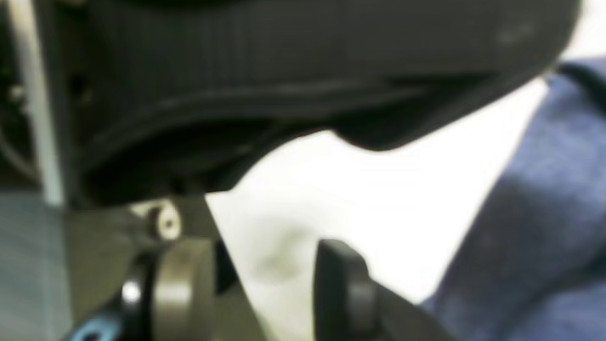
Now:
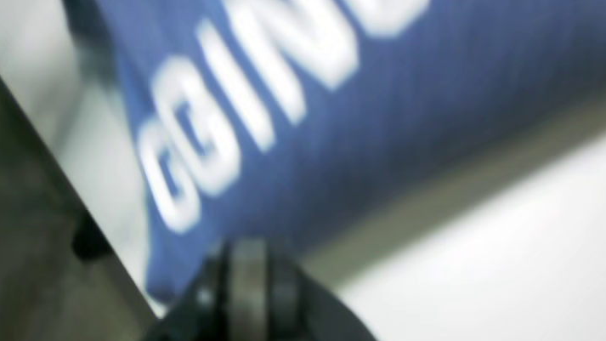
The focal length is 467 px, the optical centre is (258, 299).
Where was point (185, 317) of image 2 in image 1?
on the gripper
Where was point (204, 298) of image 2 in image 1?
on the gripper
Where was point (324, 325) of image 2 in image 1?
on the gripper
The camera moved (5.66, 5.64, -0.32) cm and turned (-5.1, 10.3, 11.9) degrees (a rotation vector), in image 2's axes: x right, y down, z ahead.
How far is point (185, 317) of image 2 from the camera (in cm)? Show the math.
Same point in image 1: it moves with the camera, so can't triangulate
Depth by eye ≈ 9.0 cm
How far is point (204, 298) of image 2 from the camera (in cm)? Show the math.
Same point in image 1: it moves with the camera, so can't triangulate
Depth by eye ≈ 9.4 cm
